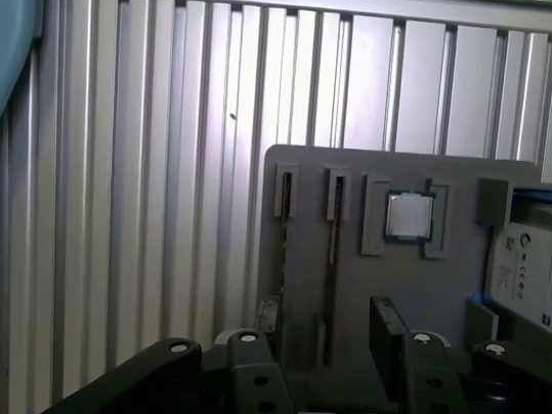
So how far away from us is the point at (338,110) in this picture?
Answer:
roughly 29.5 centimetres
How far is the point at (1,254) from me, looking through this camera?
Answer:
roughly 30.7 centimetres
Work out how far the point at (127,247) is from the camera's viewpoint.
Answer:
roughly 30.7 centimetres
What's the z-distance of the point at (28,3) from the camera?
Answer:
roughly 26.0 centimetres
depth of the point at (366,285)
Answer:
roughly 30.2 centimetres
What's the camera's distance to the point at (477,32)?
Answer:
roughly 28.8 centimetres
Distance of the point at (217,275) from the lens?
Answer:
roughly 30.9 centimetres
